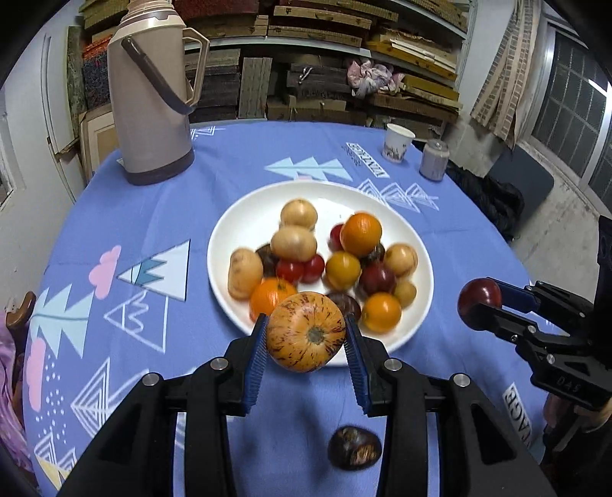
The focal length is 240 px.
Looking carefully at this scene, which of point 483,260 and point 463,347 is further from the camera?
point 483,260

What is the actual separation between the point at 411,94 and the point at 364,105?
325 mm

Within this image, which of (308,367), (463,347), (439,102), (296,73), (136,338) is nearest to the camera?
(308,367)

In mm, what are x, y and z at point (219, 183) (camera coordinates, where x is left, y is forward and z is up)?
(149, 368, 131)

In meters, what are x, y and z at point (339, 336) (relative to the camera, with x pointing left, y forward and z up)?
(-0.015, 0.106, -0.036)

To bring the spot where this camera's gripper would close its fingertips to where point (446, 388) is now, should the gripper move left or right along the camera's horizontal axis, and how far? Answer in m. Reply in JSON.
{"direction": "right", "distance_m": 0.050}

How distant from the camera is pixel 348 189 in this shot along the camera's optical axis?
13.20 inches

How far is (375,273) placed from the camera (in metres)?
0.230

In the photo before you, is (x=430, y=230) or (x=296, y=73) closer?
(x=430, y=230)

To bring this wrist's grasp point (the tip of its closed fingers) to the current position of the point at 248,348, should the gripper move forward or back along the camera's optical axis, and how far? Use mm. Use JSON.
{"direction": "back", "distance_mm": 41}

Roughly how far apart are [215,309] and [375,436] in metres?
0.197

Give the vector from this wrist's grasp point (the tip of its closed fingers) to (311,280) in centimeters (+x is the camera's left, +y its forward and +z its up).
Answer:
(-0.5, 11.5, 1.4)

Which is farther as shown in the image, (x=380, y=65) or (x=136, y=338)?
(x=380, y=65)

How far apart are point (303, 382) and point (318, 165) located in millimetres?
395

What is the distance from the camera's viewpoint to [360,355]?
0.086 meters

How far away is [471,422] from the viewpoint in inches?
1.73

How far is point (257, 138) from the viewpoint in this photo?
1.652 feet

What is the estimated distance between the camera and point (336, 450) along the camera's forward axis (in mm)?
141

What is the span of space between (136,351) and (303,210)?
249 mm

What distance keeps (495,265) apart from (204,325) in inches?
18.23

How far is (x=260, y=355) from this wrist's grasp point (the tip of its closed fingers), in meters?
0.042

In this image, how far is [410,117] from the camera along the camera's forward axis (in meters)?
1.240

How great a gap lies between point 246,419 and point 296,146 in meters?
0.517

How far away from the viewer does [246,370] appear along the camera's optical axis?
0.251ft

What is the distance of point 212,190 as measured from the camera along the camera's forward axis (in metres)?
0.356

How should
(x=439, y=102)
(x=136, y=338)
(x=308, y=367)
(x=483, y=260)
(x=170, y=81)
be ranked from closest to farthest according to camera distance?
(x=308, y=367)
(x=136, y=338)
(x=170, y=81)
(x=483, y=260)
(x=439, y=102)

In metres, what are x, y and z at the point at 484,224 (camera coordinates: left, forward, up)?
(-0.388, 0.406, 0.078)
